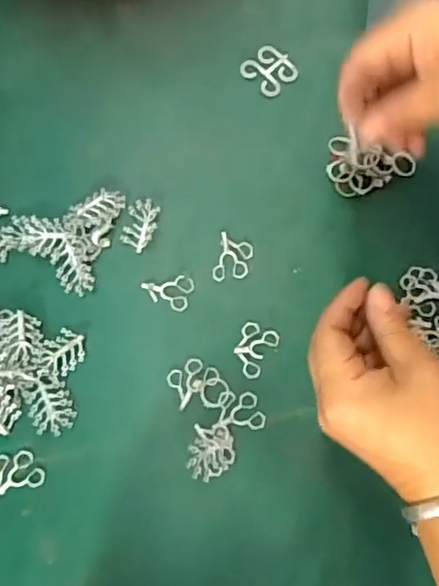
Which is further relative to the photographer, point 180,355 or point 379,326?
point 180,355

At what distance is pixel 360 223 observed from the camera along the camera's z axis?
0.41m

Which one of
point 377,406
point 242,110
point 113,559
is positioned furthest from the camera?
point 242,110

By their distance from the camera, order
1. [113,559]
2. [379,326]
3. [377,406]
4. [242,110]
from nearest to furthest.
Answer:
[377,406]
[379,326]
[113,559]
[242,110]

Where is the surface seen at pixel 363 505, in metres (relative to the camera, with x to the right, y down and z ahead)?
(0.093, 0.136, 0.378)

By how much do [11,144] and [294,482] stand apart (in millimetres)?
314

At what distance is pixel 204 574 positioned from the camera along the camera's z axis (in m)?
0.38

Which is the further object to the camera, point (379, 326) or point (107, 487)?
point (107, 487)

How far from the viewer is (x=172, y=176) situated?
16.43 inches

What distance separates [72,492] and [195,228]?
0.20 metres

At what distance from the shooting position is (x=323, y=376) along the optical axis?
0.29 metres

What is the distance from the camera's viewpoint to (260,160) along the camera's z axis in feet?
1.38

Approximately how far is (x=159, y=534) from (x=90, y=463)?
6.4cm

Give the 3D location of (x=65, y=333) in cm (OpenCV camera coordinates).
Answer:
(-10.6, 2.8, 39.6)

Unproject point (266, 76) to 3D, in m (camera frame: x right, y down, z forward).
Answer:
(0.036, -0.166, 0.430)

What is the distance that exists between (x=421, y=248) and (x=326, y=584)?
231 millimetres

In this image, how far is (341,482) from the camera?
0.38 meters

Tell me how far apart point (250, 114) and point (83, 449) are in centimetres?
26.8

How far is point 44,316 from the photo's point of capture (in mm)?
399

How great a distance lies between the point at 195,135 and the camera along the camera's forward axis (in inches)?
16.68

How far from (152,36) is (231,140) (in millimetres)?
113

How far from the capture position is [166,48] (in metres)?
0.44

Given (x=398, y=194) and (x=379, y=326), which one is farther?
(x=398, y=194)
